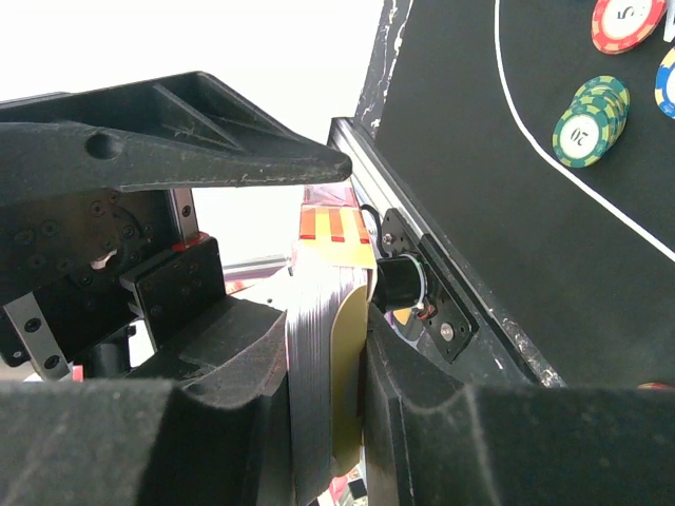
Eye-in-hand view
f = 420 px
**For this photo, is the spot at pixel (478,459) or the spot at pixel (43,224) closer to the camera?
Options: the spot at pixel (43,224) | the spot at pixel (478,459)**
the spot at pixel (478,459)

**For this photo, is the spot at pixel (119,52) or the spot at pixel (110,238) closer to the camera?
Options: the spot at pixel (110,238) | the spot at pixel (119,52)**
the spot at pixel (110,238)

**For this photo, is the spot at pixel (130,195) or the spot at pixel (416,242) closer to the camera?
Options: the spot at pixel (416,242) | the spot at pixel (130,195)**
the spot at pixel (130,195)

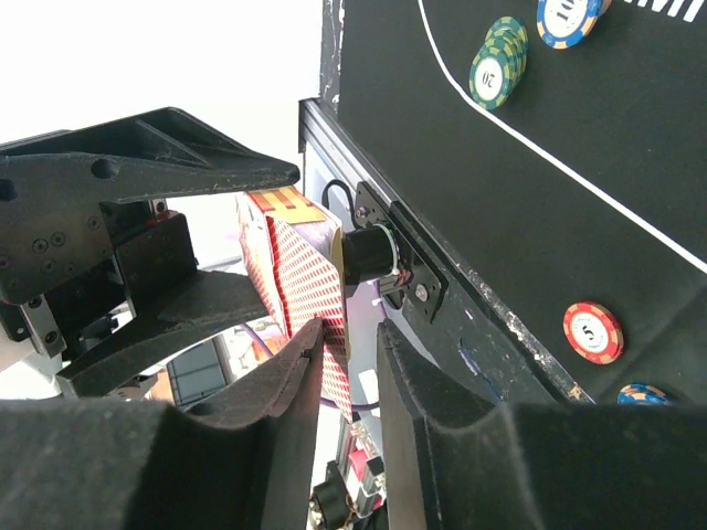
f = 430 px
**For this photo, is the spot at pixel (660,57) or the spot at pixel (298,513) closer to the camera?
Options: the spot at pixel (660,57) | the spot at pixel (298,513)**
the spot at pixel (298,513)

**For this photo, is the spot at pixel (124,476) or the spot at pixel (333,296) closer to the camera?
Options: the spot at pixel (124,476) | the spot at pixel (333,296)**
the spot at pixel (124,476)

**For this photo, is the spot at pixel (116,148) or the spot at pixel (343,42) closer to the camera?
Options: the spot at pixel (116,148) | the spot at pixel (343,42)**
the spot at pixel (116,148)

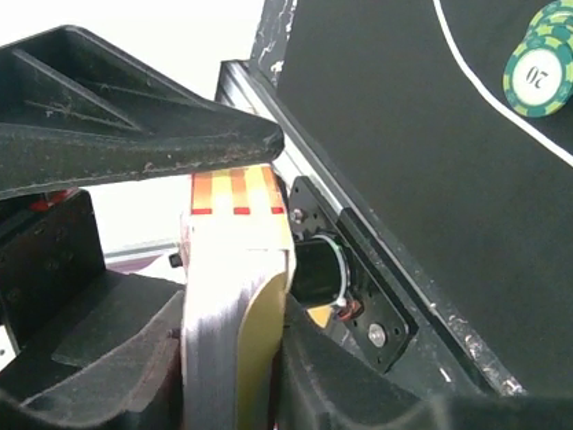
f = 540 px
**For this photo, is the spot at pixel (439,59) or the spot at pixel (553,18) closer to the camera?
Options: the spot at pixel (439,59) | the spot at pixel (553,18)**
the spot at pixel (553,18)

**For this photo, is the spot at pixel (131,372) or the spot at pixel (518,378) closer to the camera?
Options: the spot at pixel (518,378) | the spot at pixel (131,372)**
the spot at pixel (131,372)

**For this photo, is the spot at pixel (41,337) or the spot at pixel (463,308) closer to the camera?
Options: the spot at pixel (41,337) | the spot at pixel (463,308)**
the spot at pixel (41,337)

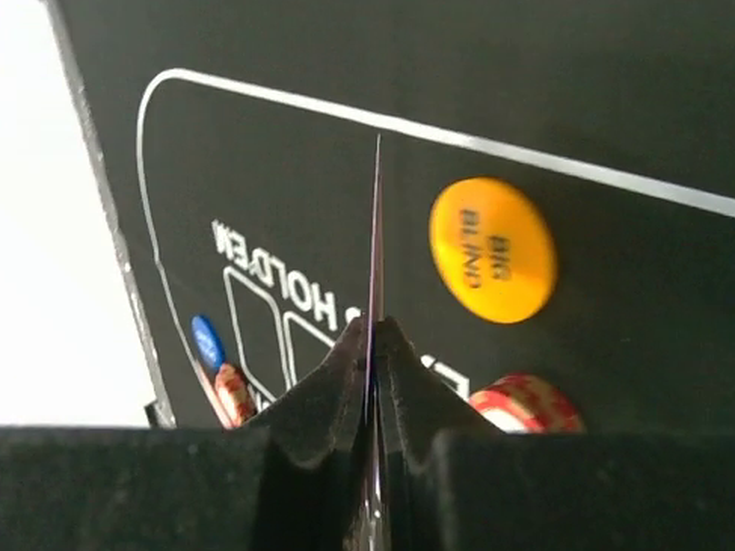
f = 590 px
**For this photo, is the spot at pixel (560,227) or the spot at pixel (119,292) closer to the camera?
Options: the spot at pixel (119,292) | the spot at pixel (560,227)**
the spot at pixel (560,227)

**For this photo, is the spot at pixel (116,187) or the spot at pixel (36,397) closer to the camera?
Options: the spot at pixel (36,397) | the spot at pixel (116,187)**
the spot at pixel (116,187)

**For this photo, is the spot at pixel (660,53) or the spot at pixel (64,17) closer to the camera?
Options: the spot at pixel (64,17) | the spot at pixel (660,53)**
the spot at pixel (660,53)

